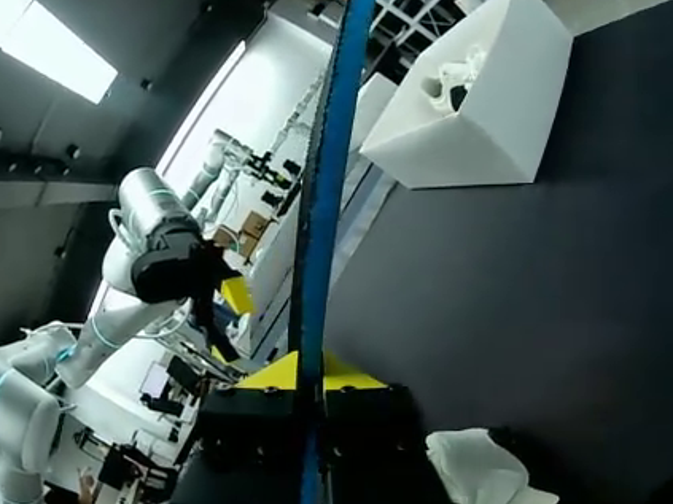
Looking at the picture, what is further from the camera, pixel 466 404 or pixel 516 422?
pixel 466 404

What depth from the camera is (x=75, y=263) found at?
13.155 ft

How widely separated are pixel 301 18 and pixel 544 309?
528.7cm

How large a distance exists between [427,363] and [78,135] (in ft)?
13.829

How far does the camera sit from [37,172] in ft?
7.084

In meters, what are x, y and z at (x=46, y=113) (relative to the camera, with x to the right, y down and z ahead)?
(-2.775, -1.297, 2.097)

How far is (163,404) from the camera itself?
12.546ft

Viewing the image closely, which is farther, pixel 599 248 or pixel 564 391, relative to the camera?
pixel 599 248

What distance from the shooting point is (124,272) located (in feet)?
1.592

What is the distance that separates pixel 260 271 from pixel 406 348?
1930 mm

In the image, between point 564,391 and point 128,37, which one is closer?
point 564,391

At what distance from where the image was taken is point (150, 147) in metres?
4.010

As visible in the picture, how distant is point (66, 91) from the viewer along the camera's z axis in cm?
221.6

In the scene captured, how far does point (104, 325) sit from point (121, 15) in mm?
3529

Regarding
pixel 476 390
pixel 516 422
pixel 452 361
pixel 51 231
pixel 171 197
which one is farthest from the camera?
pixel 51 231

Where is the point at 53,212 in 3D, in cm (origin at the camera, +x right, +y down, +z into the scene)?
(-369.1, -45.9, 319.1)

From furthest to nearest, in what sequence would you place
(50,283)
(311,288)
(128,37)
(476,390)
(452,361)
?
(50,283) > (128,37) > (452,361) > (476,390) > (311,288)

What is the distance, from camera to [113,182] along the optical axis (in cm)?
391.8

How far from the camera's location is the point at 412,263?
553 millimetres

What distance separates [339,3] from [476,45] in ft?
15.961

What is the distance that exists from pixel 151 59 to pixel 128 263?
4.387 metres

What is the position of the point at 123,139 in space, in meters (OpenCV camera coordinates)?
(-3.047, -1.595, 3.886)

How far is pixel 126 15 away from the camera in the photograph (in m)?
2.351
